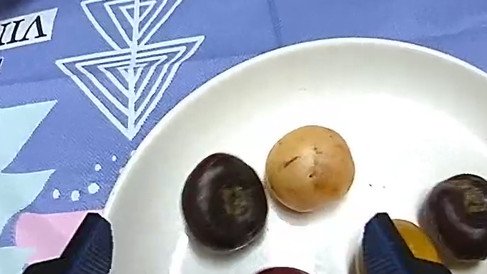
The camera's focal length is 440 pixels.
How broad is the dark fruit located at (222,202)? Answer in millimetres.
39 millimetres

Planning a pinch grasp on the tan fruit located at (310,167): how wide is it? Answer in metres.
0.042 metres

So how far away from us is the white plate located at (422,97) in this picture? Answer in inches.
9.1 inches

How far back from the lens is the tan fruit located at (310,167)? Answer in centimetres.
19.5 centimetres

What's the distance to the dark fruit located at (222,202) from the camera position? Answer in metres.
0.189 metres

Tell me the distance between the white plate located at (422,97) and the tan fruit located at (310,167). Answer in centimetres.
8.7 centimetres

